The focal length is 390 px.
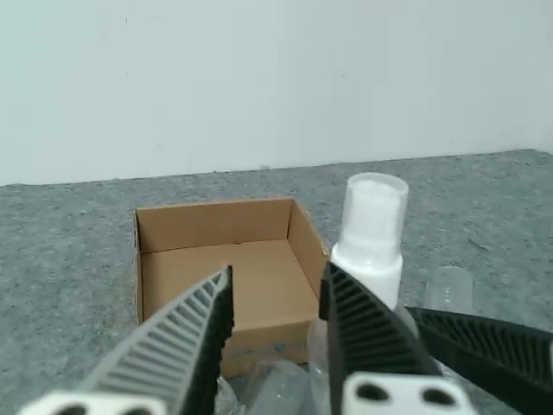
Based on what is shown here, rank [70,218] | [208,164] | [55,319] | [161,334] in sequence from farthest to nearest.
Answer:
1. [208,164]
2. [70,218]
3. [55,319]
4. [161,334]

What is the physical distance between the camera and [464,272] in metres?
0.47

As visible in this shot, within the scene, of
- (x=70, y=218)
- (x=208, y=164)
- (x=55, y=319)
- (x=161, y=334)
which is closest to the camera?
(x=161, y=334)

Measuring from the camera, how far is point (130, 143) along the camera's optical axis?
0.57m

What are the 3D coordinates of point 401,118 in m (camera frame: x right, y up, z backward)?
(0.213, 0.157, -0.665)

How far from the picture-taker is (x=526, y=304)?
437 mm

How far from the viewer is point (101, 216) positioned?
49.6 cm

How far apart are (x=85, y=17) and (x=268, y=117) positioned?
10.60 inches

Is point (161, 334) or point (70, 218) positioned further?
point (70, 218)

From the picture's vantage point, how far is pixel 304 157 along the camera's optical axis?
662mm

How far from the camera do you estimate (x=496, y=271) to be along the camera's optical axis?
473 millimetres

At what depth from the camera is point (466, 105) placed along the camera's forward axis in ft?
2.24

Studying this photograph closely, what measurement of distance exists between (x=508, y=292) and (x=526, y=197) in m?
0.22

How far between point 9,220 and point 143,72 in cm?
24.8

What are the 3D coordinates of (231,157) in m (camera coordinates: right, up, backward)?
(-0.073, 0.086, -0.629)

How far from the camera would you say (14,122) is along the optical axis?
0.51m

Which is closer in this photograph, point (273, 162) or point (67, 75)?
point (67, 75)

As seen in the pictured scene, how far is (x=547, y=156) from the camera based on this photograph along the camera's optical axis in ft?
2.35

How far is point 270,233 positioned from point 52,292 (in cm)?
24.3

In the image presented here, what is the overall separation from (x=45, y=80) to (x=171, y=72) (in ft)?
0.50

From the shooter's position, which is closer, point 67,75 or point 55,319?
point 55,319

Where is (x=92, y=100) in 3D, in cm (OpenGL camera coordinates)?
(-24.1, 14.5, -51.5)

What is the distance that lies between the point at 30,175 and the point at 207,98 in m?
0.27
